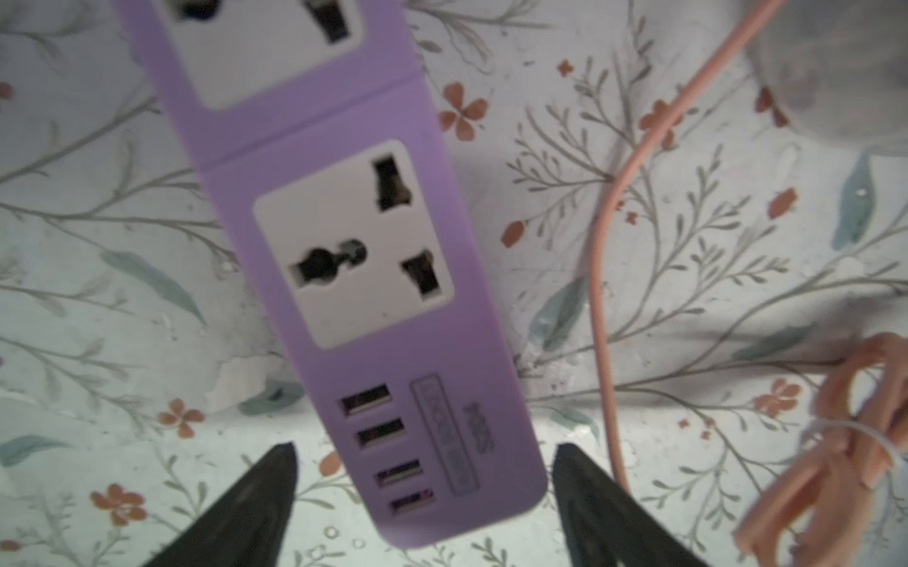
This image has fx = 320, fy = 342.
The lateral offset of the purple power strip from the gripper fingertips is 8 mm to the right.
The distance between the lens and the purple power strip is 74 mm.
